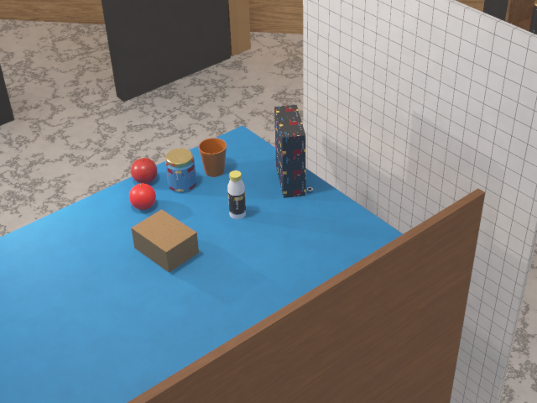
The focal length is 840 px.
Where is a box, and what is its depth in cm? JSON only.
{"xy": [290, 150], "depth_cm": 220.1}
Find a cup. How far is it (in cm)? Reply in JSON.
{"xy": [213, 156], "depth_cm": 232.3}
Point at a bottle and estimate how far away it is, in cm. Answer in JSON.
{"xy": [237, 196], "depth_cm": 218.3}
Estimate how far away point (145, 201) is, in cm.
223.3
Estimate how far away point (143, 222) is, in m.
2.123
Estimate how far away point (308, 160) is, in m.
2.852
